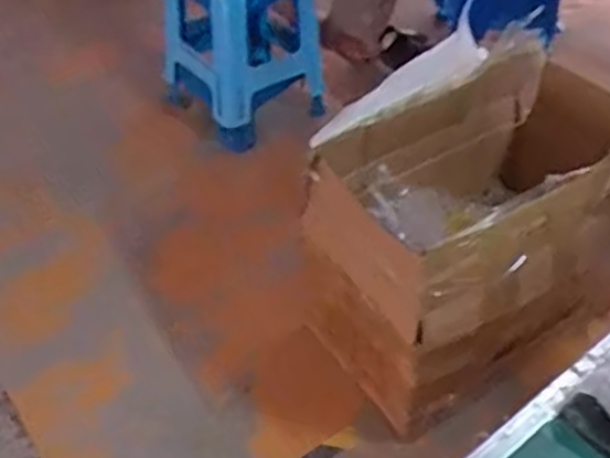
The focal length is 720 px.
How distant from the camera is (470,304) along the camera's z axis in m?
1.22

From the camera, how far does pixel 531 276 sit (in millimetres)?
1252

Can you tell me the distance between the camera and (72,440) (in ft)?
4.87

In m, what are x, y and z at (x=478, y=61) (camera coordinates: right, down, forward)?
(0.369, -0.357, 1.515)

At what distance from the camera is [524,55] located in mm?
1549

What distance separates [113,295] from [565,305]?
1015mm

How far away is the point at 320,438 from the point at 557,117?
0.86 m

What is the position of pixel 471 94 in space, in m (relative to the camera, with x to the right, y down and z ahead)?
(0.358, -0.289, 1.530)

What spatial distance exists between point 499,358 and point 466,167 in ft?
1.54

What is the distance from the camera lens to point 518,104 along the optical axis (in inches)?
65.46

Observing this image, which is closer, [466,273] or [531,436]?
[531,436]

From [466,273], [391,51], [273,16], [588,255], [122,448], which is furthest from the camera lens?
[391,51]

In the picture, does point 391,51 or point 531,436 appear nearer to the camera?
point 531,436

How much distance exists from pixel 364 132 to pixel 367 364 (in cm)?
48.1

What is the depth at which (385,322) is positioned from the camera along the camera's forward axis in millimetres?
1434

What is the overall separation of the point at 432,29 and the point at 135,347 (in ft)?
5.62

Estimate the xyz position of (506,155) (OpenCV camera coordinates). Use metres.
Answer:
(0.490, -0.179, 1.731)

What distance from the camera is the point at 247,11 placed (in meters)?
1.93

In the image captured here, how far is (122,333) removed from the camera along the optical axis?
170.6 centimetres

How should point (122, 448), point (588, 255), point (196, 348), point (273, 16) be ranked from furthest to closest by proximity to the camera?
point (273, 16)
point (196, 348)
point (122, 448)
point (588, 255)

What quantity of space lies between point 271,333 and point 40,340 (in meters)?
0.55

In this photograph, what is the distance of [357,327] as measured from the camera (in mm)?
1506

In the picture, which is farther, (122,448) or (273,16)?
(273,16)
